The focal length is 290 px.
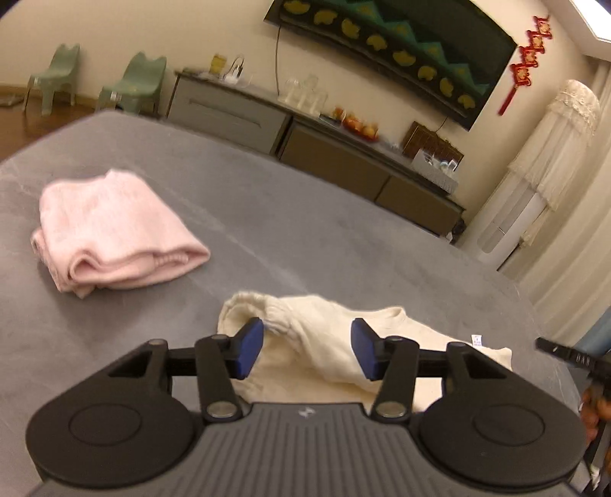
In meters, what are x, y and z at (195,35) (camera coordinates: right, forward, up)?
(-0.674, 1.226, 1.362)

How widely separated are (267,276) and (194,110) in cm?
134.2

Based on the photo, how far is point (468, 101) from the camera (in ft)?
4.537

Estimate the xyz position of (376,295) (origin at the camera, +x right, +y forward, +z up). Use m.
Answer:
(0.089, 0.359, -0.044)

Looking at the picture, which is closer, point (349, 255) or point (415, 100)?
point (349, 255)

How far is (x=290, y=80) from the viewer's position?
1.357 metres

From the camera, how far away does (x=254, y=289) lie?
274 millimetres

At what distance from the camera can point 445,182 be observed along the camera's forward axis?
1468 millimetres

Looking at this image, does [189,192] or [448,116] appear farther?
[448,116]

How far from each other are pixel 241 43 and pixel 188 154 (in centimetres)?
142.2

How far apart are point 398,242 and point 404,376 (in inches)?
18.49

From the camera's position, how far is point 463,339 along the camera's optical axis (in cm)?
37.6

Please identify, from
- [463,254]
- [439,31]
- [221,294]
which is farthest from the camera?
[439,31]

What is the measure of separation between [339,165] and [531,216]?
1.381 meters

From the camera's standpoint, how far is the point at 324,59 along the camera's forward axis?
137.8 cm

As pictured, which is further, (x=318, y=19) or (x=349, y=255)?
(x=318, y=19)

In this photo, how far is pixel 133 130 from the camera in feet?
1.330

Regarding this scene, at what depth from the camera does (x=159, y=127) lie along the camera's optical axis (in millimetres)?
456

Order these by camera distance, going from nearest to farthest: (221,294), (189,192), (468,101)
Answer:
(221,294) → (189,192) → (468,101)

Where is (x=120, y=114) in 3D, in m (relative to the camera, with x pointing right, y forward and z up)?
(-0.385, 0.438, 0.303)

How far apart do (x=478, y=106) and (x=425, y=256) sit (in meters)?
1.568

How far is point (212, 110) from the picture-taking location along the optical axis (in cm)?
124.7

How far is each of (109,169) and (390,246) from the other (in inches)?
18.15
